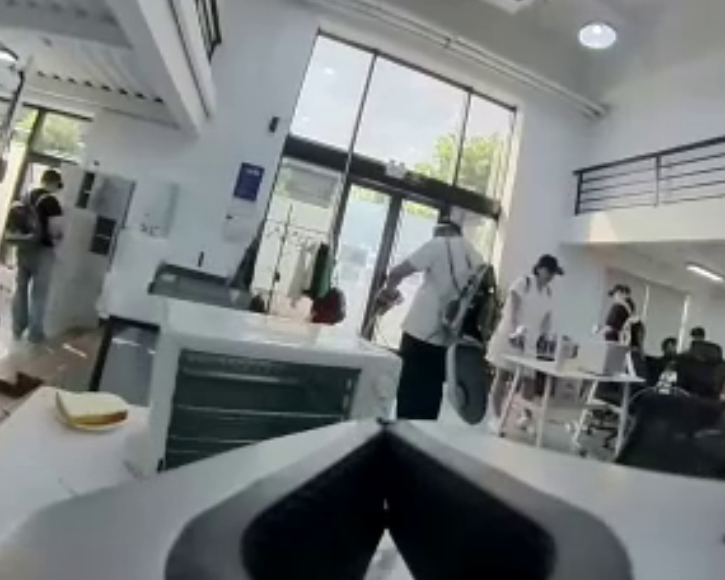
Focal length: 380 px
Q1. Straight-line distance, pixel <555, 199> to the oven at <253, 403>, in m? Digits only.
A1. 5.35

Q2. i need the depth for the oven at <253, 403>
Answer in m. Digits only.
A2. 0.65

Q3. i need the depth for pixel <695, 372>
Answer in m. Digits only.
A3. 2.68

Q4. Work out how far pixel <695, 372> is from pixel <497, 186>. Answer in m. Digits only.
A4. 3.41

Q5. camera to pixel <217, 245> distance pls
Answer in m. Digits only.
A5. 4.19

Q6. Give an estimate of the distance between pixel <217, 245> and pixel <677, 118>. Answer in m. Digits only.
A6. 5.77

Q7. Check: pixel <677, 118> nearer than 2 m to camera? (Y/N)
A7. N

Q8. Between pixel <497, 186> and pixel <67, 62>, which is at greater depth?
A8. pixel <497, 186>

